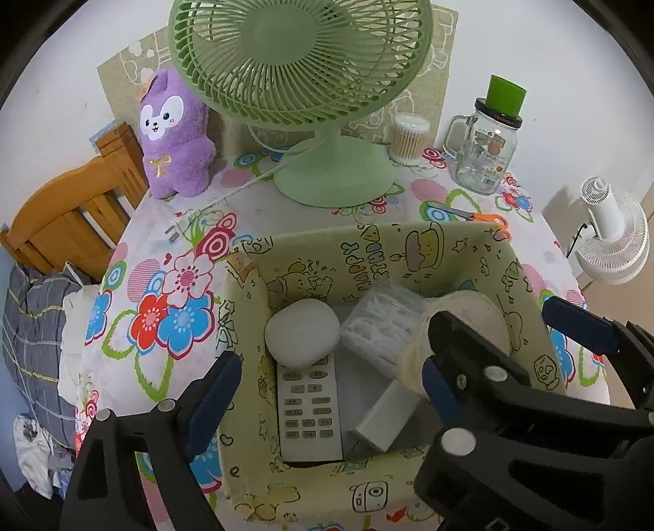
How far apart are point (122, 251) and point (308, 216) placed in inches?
11.66

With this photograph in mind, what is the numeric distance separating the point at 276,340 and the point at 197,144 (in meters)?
0.31

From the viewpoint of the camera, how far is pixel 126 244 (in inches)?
11.62

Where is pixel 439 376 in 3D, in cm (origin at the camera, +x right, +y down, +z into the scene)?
(3.9, 3.2, 8.0)

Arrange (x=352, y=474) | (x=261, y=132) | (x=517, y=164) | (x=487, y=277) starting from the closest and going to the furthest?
1. (x=352, y=474)
2. (x=487, y=277)
3. (x=261, y=132)
4. (x=517, y=164)

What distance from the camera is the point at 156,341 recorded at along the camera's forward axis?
22.0 centimetres

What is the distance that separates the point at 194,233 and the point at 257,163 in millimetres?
164

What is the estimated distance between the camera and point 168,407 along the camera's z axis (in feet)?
0.22

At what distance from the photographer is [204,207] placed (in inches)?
12.58

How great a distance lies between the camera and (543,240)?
0.28m

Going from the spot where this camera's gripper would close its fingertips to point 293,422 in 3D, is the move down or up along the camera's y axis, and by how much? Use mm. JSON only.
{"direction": "down", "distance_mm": 64}

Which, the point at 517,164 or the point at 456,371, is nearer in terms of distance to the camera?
the point at 456,371

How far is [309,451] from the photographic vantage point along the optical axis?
149 millimetres

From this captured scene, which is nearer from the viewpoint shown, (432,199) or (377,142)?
(432,199)

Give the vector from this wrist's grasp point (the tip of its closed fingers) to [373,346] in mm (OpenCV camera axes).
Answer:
(33, 11, 52)

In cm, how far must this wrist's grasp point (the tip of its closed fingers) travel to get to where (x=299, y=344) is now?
4.8

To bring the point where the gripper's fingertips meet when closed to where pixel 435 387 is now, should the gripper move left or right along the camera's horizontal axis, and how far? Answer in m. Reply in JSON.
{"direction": "right", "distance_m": 0.039}

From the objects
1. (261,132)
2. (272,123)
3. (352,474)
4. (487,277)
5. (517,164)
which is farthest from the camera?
(517,164)

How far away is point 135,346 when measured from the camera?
216 millimetres

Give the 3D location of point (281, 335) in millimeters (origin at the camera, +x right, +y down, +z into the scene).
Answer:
(-34, 36, 175)

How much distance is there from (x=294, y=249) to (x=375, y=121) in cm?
35.1

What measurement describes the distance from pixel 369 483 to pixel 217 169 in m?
0.46

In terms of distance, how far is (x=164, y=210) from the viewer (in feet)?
1.07

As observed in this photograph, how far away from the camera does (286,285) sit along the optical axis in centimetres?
18.8

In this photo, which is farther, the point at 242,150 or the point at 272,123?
the point at 242,150

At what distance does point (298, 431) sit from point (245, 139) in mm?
443

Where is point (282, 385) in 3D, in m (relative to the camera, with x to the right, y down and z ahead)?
(-0.035, 0.074, 0.174)
